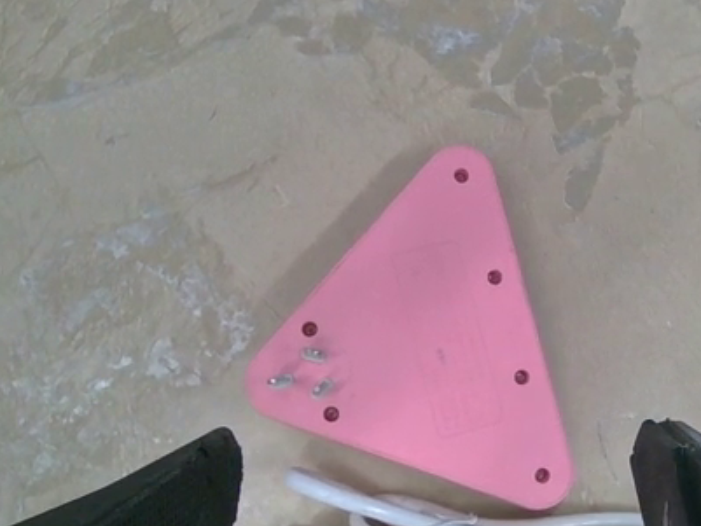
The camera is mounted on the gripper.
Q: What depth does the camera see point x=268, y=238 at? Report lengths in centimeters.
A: 33.6 centimeters.
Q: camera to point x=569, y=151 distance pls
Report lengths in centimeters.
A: Roughly 33.8 centimeters.
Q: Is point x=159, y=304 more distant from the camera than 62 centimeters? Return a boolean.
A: false
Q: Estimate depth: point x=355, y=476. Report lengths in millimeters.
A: About 322 millimeters from the camera.
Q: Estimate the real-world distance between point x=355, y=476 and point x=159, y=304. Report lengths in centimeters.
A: 10.9 centimeters or so.
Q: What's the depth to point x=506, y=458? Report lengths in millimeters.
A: That's 288 millimeters.
